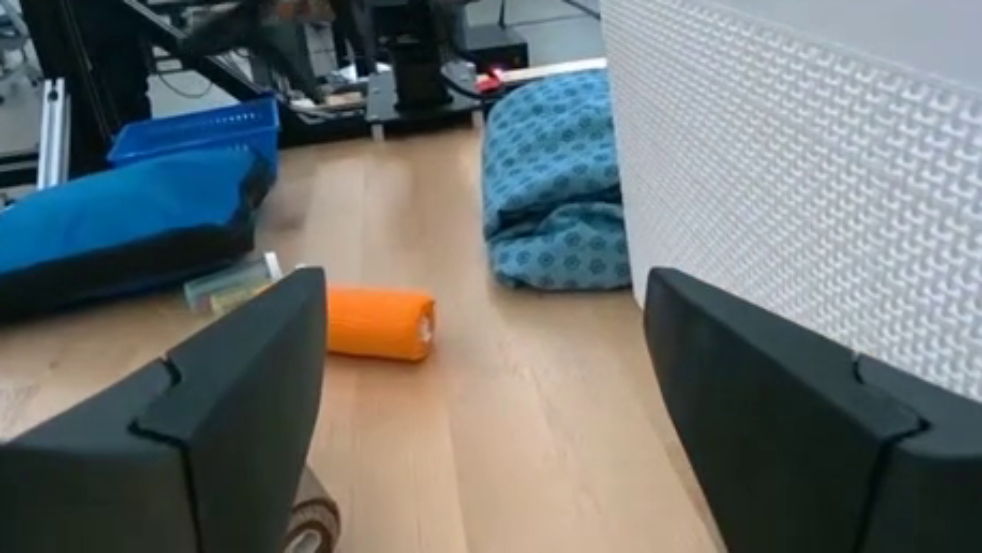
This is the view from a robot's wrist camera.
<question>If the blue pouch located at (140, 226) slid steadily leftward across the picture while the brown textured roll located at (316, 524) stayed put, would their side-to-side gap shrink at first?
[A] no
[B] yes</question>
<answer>A</answer>
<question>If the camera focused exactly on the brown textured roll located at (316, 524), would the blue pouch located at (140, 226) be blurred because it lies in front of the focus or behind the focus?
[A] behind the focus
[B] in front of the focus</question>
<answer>A</answer>
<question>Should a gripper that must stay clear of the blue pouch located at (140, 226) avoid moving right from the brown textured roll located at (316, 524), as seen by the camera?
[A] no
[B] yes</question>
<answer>A</answer>
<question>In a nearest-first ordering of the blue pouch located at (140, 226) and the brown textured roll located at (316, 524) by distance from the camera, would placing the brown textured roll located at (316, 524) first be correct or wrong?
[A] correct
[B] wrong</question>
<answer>A</answer>
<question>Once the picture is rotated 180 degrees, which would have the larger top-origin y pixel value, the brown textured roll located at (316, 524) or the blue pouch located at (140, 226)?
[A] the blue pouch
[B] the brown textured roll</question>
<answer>A</answer>
